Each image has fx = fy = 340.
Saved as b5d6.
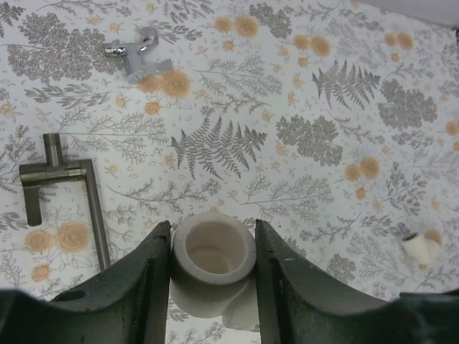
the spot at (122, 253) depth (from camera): 443 mm.
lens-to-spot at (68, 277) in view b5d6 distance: 414 mm.
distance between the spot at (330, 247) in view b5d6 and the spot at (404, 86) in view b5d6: 373 mm.
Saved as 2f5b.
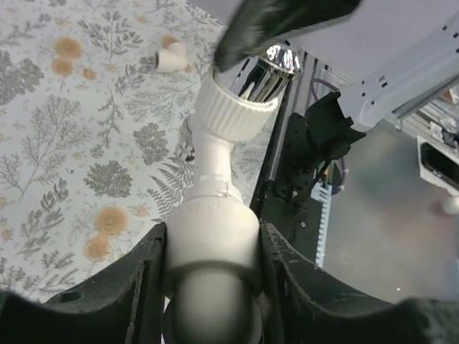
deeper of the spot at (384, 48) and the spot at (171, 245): The spot at (384, 48).
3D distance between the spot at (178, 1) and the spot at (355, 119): 439 mm.
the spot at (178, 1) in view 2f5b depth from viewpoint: 699 mm.
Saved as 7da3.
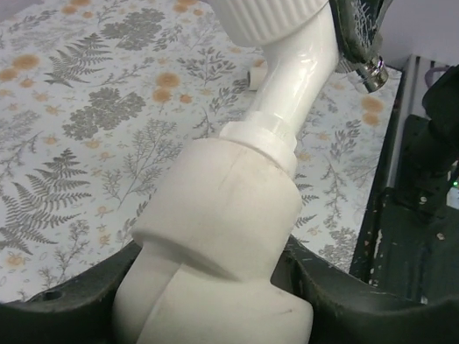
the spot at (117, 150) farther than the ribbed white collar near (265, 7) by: 378 mm.
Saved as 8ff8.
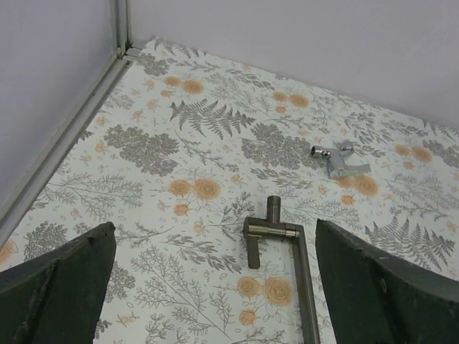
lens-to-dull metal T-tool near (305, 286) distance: 432 mm.
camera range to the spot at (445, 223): 579 mm.
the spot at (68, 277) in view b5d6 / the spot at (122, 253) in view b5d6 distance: 71 mm.
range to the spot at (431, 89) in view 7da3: 453 mm.
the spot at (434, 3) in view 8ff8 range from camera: 595 mm.
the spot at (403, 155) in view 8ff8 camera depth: 663 mm.
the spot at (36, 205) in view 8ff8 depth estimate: 449 mm.
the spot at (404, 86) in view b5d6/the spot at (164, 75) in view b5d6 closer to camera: The spot at (164, 75) in view b5d6.
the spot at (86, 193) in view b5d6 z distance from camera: 444 mm.
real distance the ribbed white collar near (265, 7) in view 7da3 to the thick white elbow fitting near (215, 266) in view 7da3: 74 mm.
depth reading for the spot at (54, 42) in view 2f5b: 525 mm.
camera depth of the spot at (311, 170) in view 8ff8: 592 mm.
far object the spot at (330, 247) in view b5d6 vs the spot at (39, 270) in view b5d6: The spot at (330, 247) in view b5d6.
